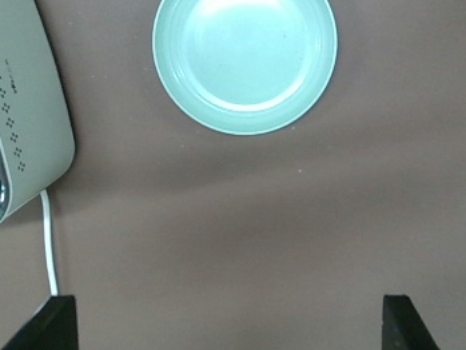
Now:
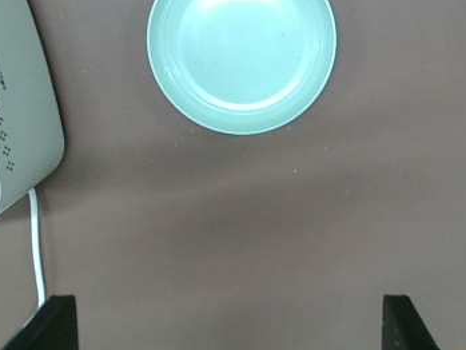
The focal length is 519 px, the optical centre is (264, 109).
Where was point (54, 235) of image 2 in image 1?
[66, 237]
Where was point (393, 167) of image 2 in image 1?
[397, 165]
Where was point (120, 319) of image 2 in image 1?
[132, 319]
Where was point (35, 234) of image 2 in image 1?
[48, 235]
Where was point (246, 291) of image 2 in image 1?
[254, 290]
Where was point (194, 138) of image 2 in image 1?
[200, 139]
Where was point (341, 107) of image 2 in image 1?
[344, 106]
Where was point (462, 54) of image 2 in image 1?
[463, 51]
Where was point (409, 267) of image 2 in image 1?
[416, 265]
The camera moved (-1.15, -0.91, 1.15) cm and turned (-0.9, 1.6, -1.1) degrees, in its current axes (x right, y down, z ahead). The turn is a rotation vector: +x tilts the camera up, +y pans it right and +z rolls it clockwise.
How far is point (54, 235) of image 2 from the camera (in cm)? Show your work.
Same point in image 1: (66, 237)
Lens distortion: small
Without the rotation = (66, 237) rotated by (0.9, -1.6, 1.1) degrees = (48, 226)
Disparity in y = 226 − 235 = -9 px, too small to triangulate
Depth by eye ≈ 59.9 cm
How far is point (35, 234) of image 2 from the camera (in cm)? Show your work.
Same point in image 1: (48, 235)
Lens distortion: small
Without the rotation = (48, 235) rotated by (0.9, -1.6, 1.1) degrees = (29, 224)
Disparity in y = 224 − 234 = -10 px
Pixels from centre = 224 − 109 = 115 px
Depth = (focal length × move down − pixels from centre × move ahead) / disparity = (519 × (-0.91) − 115 × 1.15) / (-10) = (-472.29 − 132.25) / (-10) = -604.54 / (-10) = 60.5 cm
